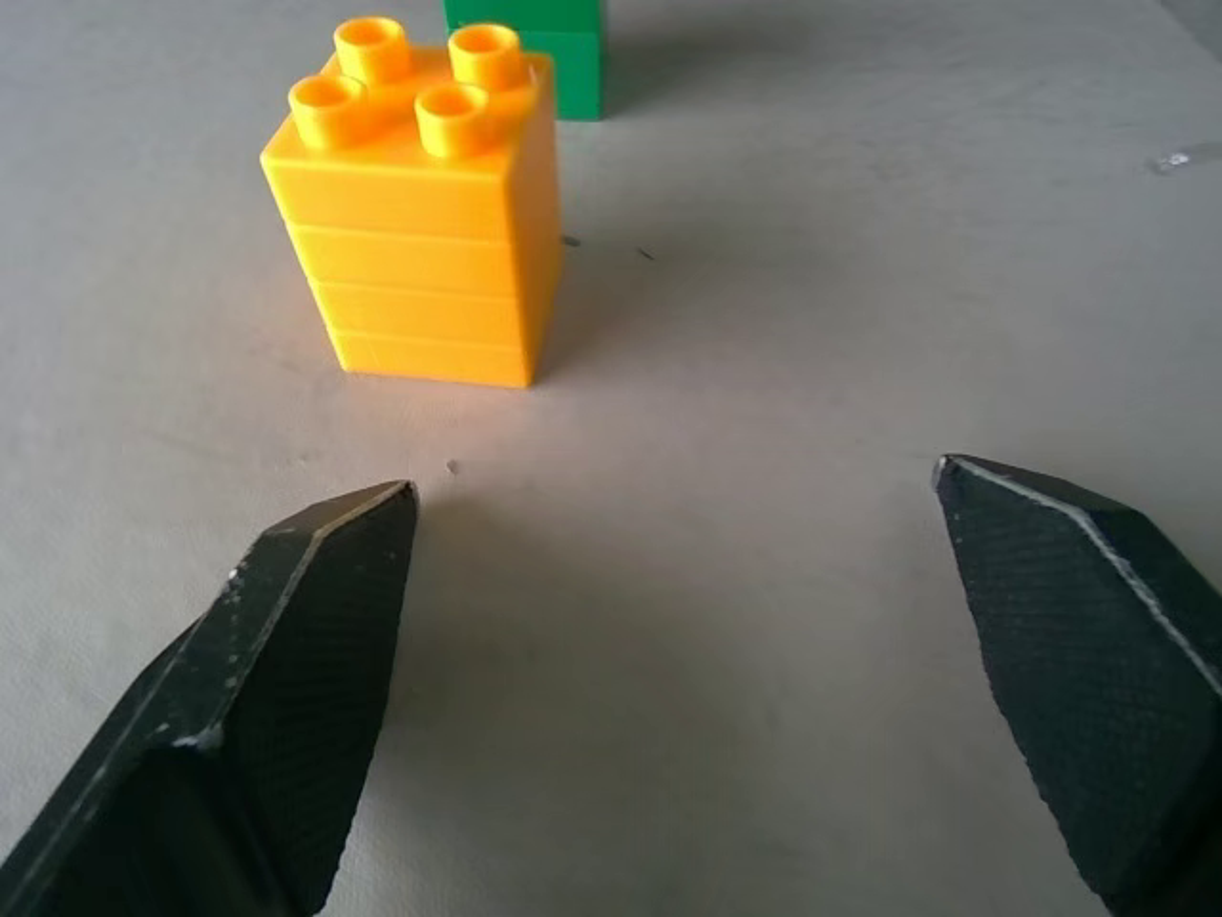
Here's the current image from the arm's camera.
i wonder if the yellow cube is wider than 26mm Yes
